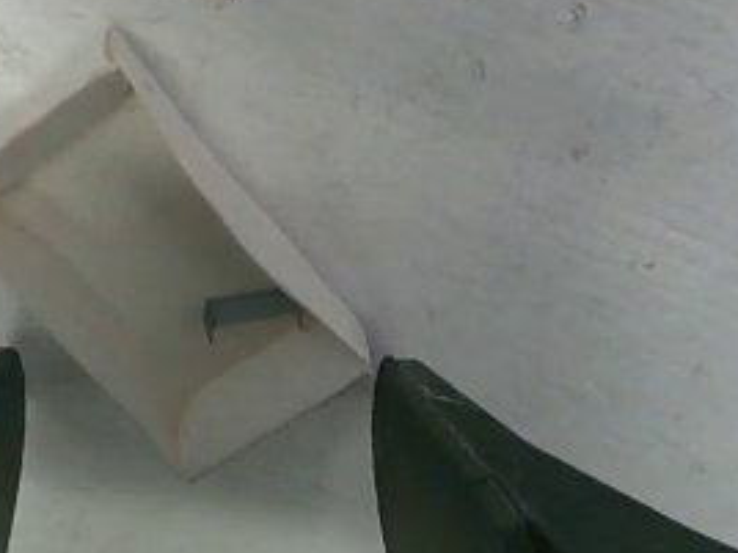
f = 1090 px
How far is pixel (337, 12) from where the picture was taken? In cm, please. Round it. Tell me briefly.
Maybe 13 cm.
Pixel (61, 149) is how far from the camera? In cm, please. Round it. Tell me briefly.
Around 14 cm.
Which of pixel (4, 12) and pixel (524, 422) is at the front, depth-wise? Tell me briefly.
Pixel (4, 12) is closer.
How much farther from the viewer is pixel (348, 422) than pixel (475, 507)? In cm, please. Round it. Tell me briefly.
About 6 cm further away.
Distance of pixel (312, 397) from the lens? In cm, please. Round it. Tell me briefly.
Pixel (312, 397) sits about 15 cm away.
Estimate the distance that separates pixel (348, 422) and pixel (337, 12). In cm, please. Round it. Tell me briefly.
They're about 6 cm apart.
